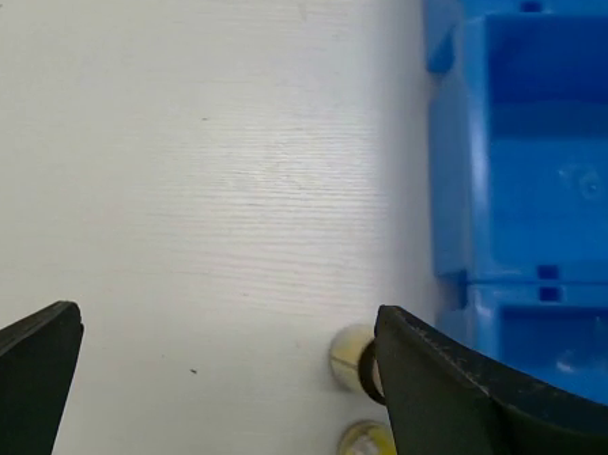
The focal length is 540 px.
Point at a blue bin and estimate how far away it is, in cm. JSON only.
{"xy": [561, 105], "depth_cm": 38.0}
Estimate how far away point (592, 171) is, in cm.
37.4
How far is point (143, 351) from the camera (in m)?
0.380
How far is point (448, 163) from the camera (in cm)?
33.3
